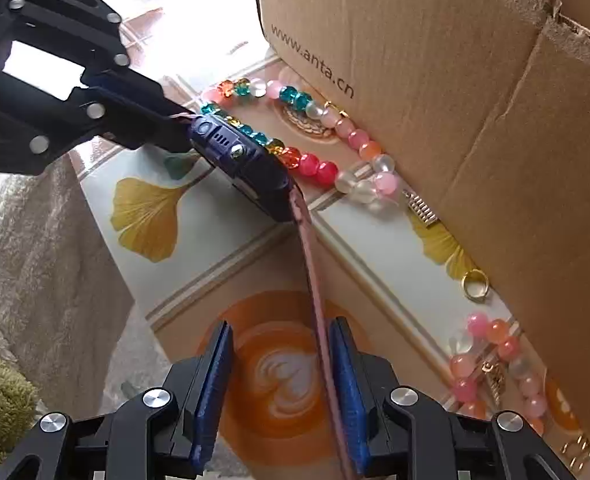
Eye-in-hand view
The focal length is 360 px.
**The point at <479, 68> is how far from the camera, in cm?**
8.0

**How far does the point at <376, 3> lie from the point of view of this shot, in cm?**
9.3

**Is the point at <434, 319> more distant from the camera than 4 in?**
yes

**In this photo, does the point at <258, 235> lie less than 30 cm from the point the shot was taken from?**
yes

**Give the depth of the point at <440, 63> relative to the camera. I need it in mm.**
91

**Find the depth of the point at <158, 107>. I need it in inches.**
5.7

